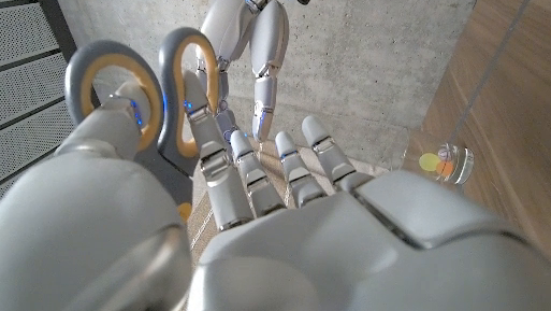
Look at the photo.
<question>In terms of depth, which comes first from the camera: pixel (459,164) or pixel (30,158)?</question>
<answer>Pixel (459,164).</answer>
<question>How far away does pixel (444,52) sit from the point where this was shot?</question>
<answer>0.663 m.</answer>
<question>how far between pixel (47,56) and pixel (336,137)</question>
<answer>1.331 m.</answer>
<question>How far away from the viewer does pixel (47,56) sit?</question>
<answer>0.974 m.</answer>
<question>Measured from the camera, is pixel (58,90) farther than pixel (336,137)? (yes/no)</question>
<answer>Yes.</answer>
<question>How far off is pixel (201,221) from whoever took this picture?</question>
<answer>0.689 m.</answer>
